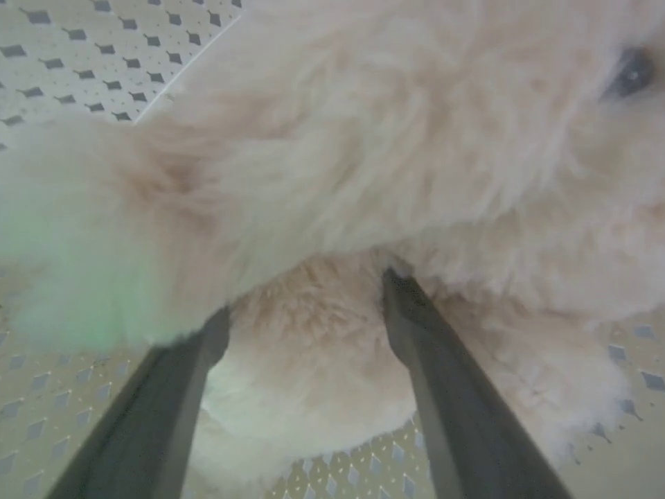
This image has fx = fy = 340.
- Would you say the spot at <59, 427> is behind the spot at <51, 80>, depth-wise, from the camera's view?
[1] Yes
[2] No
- 1
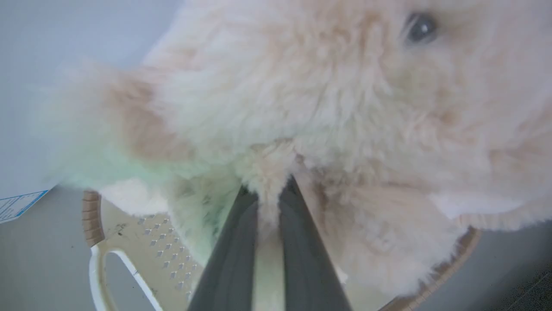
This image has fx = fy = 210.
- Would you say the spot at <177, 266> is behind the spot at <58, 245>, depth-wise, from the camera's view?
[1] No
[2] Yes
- 1
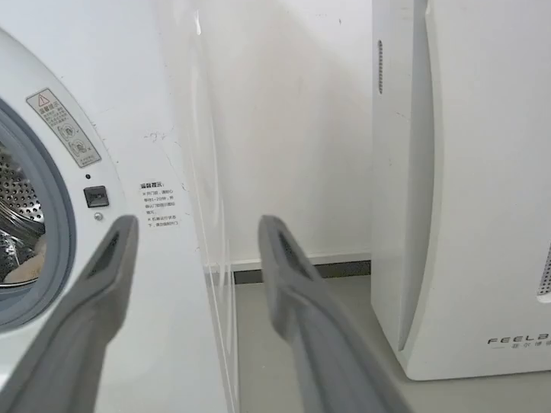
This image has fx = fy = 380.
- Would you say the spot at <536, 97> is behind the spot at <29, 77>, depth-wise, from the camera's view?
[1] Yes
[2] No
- 1
